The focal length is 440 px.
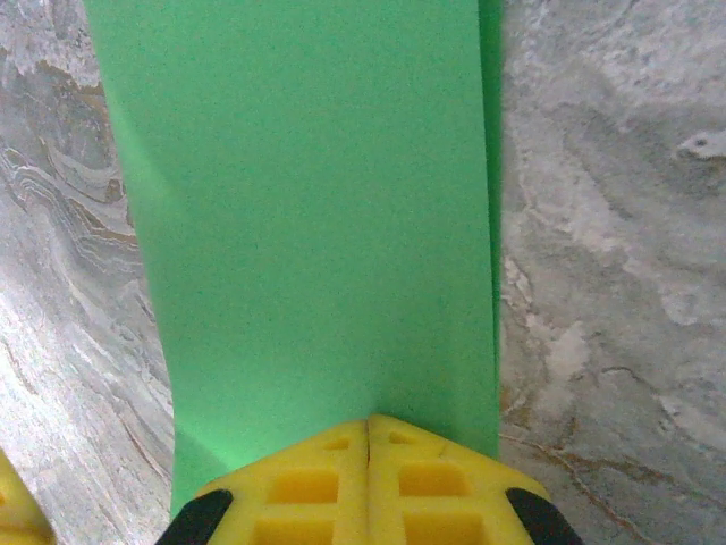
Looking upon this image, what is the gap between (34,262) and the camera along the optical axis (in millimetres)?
173

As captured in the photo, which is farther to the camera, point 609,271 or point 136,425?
point 136,425

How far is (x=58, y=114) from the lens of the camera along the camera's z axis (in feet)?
0.459

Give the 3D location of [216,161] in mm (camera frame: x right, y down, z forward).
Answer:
(-35, -26, 103)

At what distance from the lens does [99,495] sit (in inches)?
7.38

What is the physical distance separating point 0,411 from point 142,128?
0.215 metres

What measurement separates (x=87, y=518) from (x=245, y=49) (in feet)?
0.711

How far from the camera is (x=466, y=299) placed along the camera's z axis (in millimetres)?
76

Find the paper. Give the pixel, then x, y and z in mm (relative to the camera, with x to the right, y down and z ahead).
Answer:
(318, 204), at (-9, -14, 89)

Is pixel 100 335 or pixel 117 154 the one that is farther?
pixel 100 335

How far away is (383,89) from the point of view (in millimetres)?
76

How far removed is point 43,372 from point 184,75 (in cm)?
16.0

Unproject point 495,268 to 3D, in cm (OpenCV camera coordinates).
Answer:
(2.2, -0.1, 7.3)

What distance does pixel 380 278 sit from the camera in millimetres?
85

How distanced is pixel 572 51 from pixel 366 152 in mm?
36

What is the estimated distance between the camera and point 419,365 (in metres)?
0.084

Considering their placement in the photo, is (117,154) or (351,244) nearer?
(351,244)

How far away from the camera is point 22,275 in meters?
0.183
